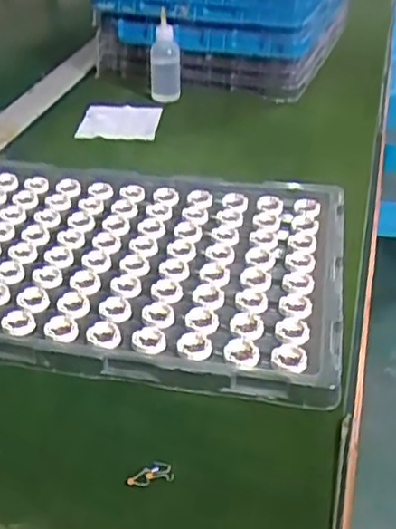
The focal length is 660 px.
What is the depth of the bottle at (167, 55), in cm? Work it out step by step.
Edge pixels: (164, 7), (164, 103)
Real span ≈ 11.7 cm
Span in pixels = 103 - 7 = 96 px
Distance from the camera = focal length × real span / span in pixels = 660 × 11.7 / 96 = 80.4 cm
